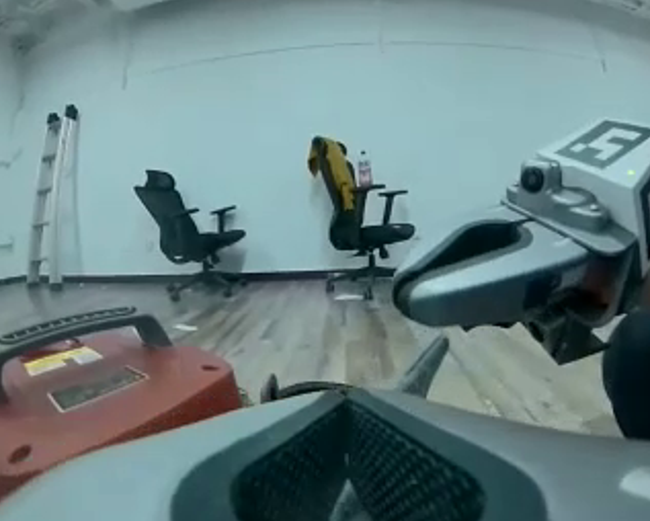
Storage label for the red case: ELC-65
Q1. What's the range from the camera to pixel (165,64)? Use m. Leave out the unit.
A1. 2.47

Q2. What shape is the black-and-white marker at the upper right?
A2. The marker is square.

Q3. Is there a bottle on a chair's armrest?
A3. Yes, there is.

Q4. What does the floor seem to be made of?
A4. It seems to be made of wood or wood-look planks.

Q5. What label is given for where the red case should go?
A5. The red case should go to ELC-65.

